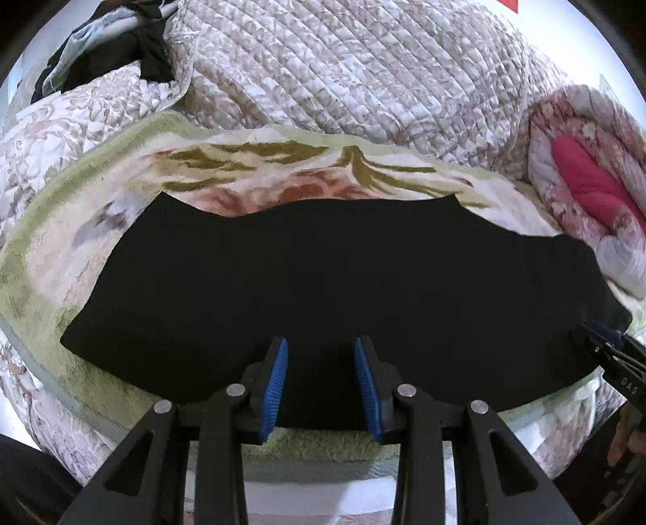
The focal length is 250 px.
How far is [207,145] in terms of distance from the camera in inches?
10.49

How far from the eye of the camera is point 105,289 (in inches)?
4.76

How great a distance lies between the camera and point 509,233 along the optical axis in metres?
0.24

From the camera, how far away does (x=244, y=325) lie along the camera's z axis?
132mm

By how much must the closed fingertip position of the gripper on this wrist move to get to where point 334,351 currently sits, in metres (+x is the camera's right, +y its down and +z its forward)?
(0.009, 0.005, -0.001)

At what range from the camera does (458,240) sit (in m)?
0.21

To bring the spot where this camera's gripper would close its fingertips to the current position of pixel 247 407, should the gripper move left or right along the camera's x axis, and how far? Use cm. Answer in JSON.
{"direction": "left", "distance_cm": 2.3}

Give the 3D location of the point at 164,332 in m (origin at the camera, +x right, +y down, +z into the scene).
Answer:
(-0.086, 0.031, 0.117)

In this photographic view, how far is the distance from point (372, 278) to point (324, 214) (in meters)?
0.08

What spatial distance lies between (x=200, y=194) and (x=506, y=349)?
1.006 feet

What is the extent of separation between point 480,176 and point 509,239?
27.1cm

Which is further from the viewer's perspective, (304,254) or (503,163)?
(503,163)

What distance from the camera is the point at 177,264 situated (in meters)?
0.15

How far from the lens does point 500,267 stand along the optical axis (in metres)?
0.20

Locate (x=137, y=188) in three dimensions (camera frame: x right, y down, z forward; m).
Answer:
(-0.183, -0.090, 0.190)

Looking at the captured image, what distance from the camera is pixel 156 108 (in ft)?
1.03

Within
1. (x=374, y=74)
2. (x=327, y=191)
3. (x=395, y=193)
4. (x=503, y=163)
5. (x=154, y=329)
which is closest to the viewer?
(x=154, y=329)

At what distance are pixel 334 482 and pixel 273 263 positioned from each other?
0.14 meters

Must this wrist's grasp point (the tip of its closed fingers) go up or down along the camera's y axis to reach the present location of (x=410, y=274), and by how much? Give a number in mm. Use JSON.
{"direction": "up", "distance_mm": 38}

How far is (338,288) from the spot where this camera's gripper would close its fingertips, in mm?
42

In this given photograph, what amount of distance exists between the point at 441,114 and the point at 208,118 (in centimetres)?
49.0

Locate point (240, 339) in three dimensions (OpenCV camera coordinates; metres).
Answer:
(-0.042, 0.033, 0.125)

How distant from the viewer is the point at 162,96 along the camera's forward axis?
327 millimetres

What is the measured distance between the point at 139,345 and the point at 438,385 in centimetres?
17.0

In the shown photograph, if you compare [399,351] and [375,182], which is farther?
[375,182]

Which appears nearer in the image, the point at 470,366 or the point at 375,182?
the point at 470,366

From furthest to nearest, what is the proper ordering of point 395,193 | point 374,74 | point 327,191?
point 374,74
point 395,193
point 327,191
